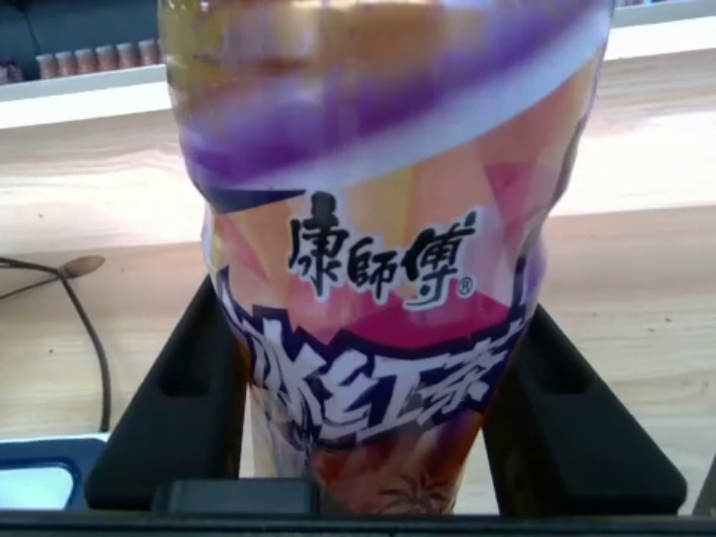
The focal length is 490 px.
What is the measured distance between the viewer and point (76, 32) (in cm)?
173.9

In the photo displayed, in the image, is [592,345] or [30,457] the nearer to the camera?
[30,457]

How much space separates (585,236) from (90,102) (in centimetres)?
43.4

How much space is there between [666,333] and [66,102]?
0.479 m

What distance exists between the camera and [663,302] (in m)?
0.360

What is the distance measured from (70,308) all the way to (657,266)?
0.486 meters

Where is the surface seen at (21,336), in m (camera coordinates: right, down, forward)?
(-0.283, 0.057, 0.388)

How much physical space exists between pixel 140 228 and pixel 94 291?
0.071 metres

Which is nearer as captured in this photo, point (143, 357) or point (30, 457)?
point (30, 457)

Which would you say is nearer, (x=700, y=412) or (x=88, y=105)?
(x=700, y=412)

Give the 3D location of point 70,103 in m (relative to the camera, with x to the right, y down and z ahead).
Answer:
(-0.237, -0.137, 0.385)

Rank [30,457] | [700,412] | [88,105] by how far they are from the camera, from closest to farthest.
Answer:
[30,457], [700,412], [88,105]

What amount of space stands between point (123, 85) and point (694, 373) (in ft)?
1.474

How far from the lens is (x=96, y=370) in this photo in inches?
13.61

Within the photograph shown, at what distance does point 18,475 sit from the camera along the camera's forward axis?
0.610ft

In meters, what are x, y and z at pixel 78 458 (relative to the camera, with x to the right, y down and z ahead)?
(-0.113, 0.077, 0.188)

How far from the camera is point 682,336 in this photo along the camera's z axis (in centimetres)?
33.2

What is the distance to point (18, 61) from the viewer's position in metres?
1.749

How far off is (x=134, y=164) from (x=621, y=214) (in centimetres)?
43.8

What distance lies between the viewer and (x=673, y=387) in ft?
0.972

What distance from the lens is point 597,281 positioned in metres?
0.388

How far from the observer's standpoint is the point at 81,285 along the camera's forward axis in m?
0.437

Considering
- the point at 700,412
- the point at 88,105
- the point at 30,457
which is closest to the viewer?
the point at 30,457
